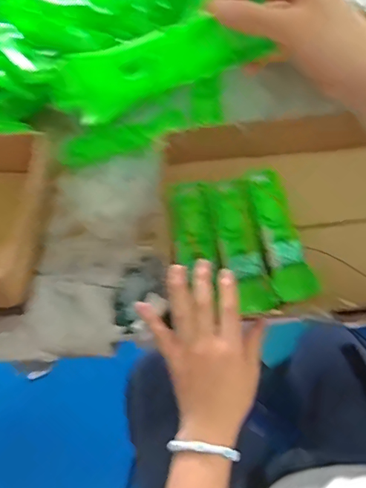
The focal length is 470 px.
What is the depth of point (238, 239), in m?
0.529
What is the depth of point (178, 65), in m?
0.359
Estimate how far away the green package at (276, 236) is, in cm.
55.5
